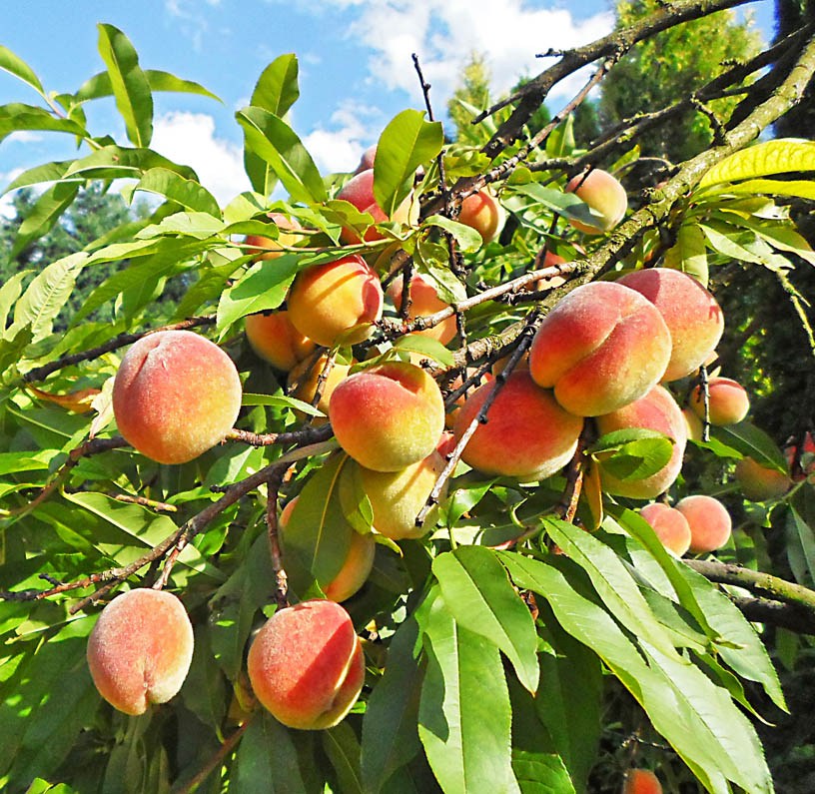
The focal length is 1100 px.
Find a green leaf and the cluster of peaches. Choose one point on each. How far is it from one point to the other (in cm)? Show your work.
Green leaf: pixel (489, 606), depth ≈ 50.7 cm
Cluster of peaches: pixel (407, 433), depth ≈ 54.0 cm
Gap across the image ≈ 8.7 cm
Depth gap = 54.0 - 50.7 = 3.3 cm
Distance = √(gap across the image² + depth gap²) = √(8.7² + 3.3²) = 9.3 cm
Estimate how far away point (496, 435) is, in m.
0.558
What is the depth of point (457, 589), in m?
0.517
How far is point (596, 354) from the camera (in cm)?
54.2
